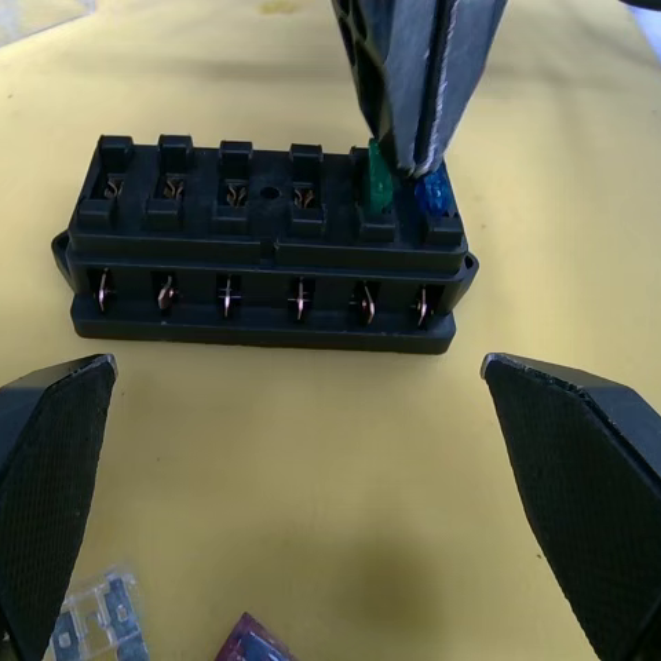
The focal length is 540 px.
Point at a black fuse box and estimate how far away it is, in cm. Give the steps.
Location: (232, 244)
Endpoints: (63, 233), (468, 252)
Span in the image = √((468 − 63)² + (252 − 233)²) = 405 px
True span ≈ 9.1 cm
Depth = focal length × true span / span in the image = 540 × 9.1 / 405 = 12.1 cm
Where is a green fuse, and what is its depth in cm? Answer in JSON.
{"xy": [379, 182], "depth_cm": 12.2}
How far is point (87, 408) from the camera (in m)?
0.09
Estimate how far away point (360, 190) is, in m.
0.13
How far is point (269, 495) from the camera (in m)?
0.11
